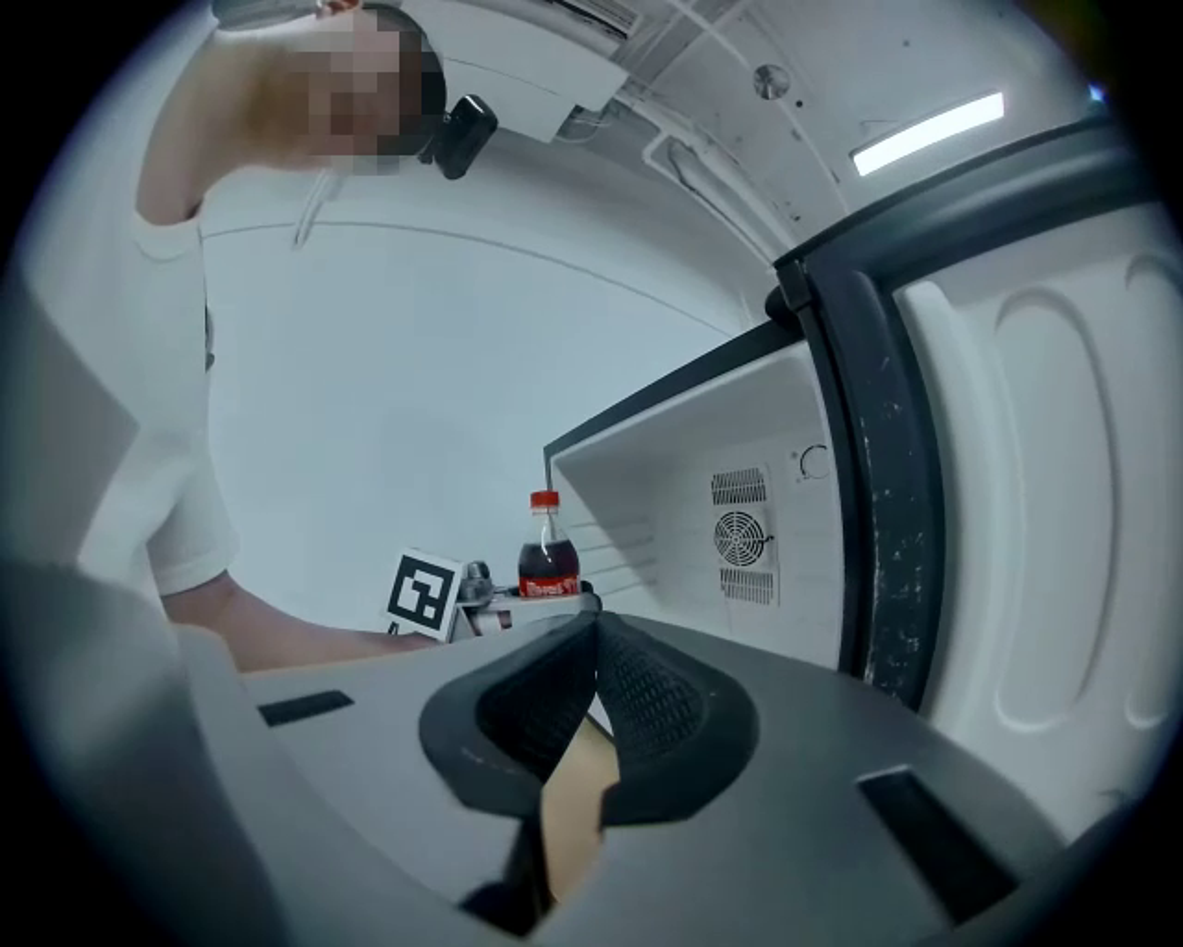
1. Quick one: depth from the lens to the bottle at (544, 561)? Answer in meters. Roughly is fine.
0.26 meters.
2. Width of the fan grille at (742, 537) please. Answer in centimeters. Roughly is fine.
Approximately 8 centimeters.
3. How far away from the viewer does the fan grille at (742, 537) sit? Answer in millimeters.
The camera is 364 millimeters from the fan grille at (742, 537).
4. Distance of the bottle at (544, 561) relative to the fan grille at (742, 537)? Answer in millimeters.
That's roughly 279 millimeters.
